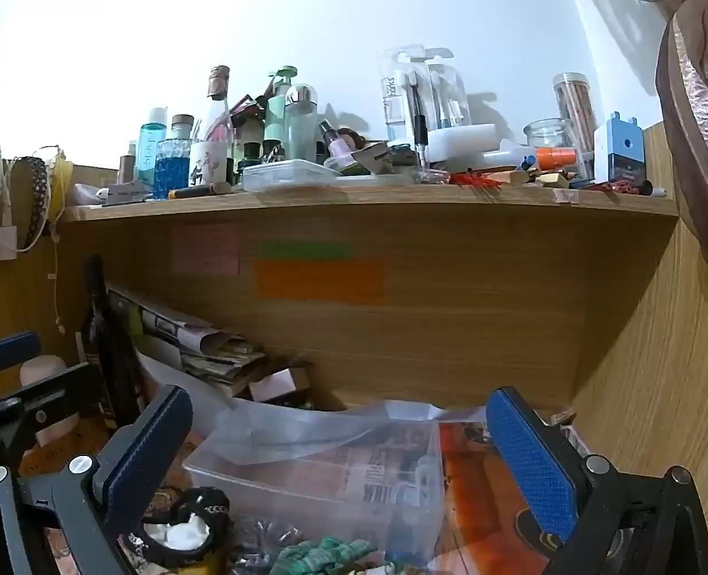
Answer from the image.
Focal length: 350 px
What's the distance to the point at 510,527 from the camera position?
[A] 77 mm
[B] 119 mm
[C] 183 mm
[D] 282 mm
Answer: D
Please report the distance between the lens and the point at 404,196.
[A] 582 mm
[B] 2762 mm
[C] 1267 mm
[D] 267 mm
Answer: D
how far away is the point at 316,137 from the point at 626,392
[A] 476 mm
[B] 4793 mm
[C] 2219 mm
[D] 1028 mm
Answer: A
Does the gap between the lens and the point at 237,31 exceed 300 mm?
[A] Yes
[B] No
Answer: A
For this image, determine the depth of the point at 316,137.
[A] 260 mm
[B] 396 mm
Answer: B
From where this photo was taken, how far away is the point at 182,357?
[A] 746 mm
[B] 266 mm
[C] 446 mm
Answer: C
